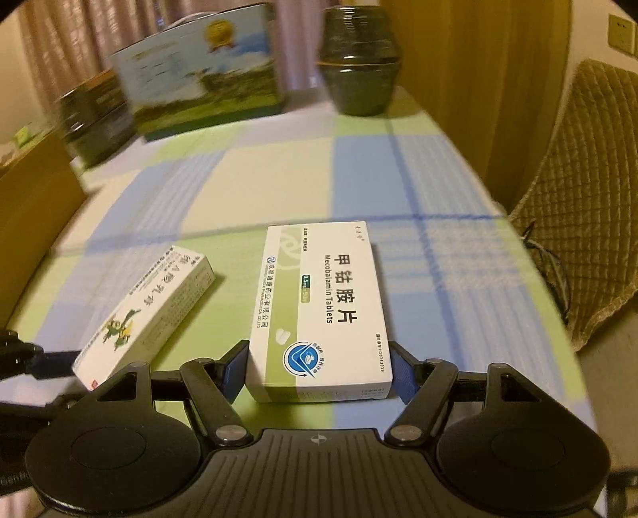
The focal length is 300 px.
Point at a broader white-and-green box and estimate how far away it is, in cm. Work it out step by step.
Pixel: (321, 311)
Opposite edges: (253, 316), (383, 309)
Apparent span = √((383 − 253)² + (316 − 309)²) = 130 px
Physical span ≈ 6.3 cm
Distance from the camera = focal length × physical span ÷ apparent span = 300 × 6.3 ÷ 130 = 14.5 cm
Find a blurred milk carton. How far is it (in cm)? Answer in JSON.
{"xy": [203, 76], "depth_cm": 37.4}
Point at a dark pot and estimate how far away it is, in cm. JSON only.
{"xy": [359, 64], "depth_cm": 32.6}
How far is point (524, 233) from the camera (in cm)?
55.5
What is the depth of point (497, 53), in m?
0.435
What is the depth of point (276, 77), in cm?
38.9
